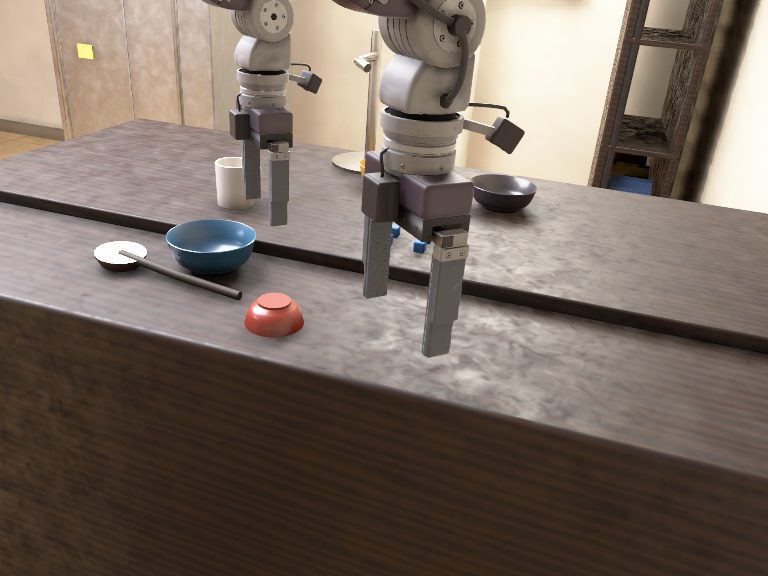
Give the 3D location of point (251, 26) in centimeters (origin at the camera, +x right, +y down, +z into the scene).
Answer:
(-16.8, -33.2, 83.7)

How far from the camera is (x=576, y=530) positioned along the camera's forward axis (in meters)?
0.914

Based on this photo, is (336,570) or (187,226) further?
(187,226)

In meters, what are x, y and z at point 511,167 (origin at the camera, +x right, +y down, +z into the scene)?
(0.792, -0.749, 4.101)

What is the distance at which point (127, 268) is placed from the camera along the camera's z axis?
3.856 feet

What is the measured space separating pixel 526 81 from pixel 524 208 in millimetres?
2577

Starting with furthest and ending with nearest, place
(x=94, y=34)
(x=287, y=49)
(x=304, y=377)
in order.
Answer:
(x=94, y=34)
(x=304, y=377)
(x=287, y=49)

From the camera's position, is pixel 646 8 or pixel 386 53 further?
pixel 386 53

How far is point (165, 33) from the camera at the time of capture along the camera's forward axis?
9.522 ft

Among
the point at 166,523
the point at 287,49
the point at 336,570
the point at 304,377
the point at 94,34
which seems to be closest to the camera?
the point at 287,49

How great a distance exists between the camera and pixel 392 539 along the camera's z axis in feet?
3.372

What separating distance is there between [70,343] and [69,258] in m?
0.219

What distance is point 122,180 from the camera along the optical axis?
1.537 m

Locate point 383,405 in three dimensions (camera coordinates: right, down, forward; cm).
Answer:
(-0.1, 16.5, 92.6)

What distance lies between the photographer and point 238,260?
1173 millimetres

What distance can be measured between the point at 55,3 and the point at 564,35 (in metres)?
2.610

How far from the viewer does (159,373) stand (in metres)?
1.033

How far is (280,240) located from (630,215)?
83.9cm

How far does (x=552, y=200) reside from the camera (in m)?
1.628

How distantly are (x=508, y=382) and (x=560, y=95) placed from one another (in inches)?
128.67

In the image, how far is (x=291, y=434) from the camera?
1.001m

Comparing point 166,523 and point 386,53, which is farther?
point 386,53

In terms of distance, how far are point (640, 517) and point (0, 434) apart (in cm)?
110.6
